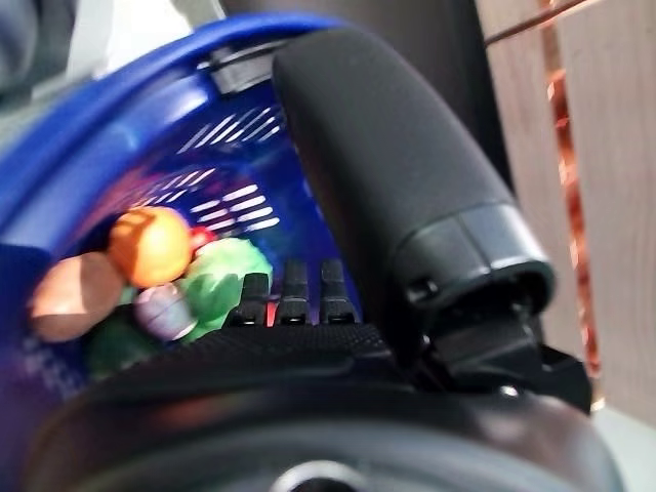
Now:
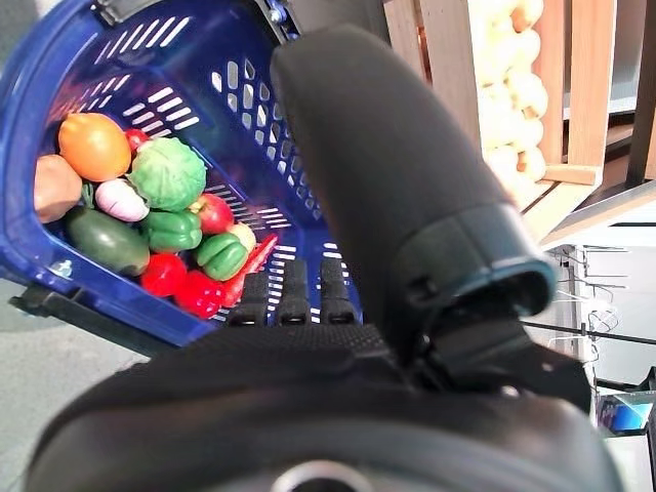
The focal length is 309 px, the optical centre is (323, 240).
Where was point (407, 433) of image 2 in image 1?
on the gripper
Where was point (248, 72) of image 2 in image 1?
hidden
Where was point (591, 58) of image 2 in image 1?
out of view
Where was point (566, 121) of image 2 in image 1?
out of view
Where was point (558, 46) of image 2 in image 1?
out of view
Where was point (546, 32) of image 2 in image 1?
out of view
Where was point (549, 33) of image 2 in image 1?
out of view
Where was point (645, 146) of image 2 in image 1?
out of view
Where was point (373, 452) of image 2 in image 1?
on the gripper
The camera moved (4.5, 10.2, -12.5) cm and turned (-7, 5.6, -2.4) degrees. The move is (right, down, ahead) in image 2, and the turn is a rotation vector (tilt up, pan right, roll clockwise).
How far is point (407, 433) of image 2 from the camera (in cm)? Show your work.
Same point in image 1: it moves with the camera, so can't triangulate
Estimated depth ≈ 4.7 cm
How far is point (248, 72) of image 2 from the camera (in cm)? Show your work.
Same point in image 1: hidden, so can't triangulate
Estimated depth ≈ 34.6 cm
